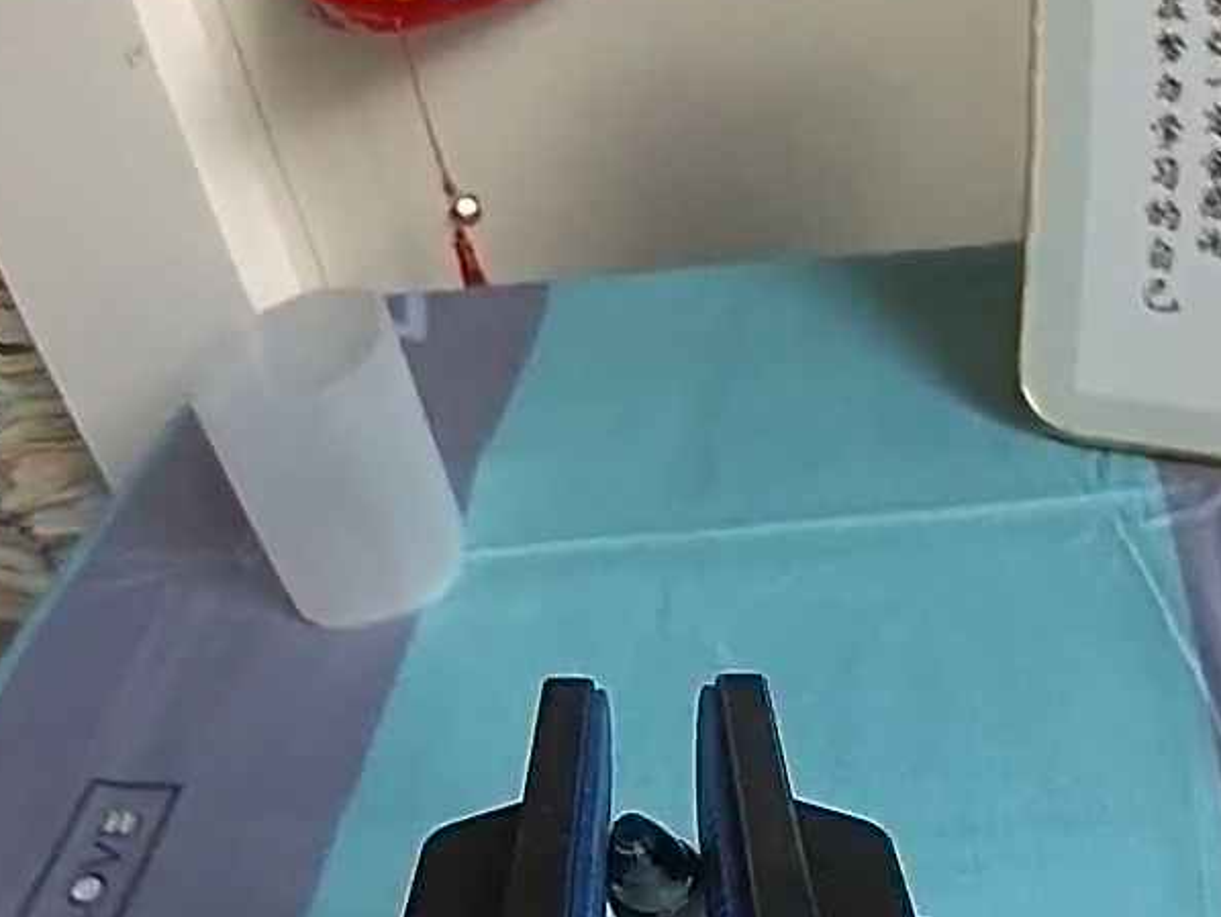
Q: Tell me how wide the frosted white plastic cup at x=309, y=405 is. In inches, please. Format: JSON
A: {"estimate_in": 2.7}
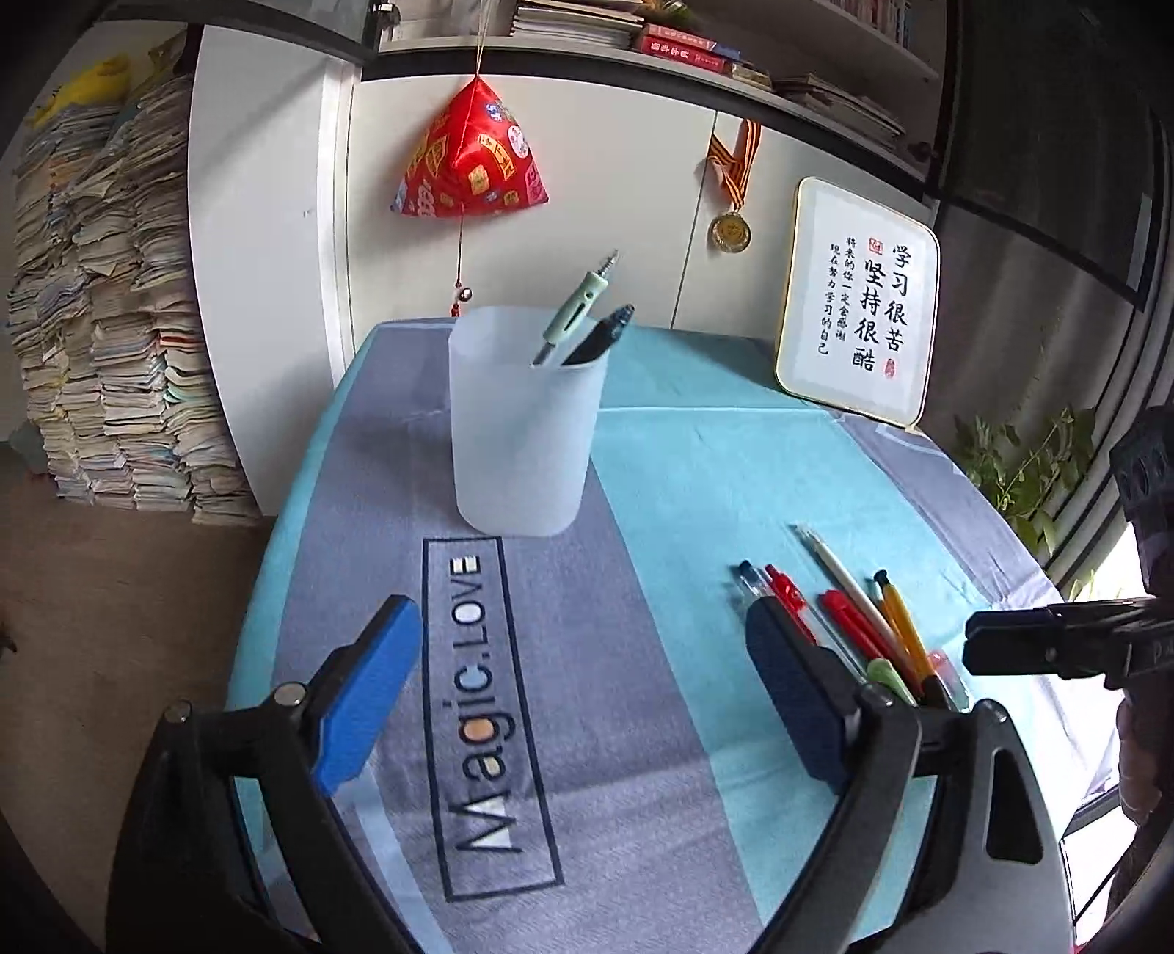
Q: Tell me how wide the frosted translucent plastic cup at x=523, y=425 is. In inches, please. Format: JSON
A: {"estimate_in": 2.4}
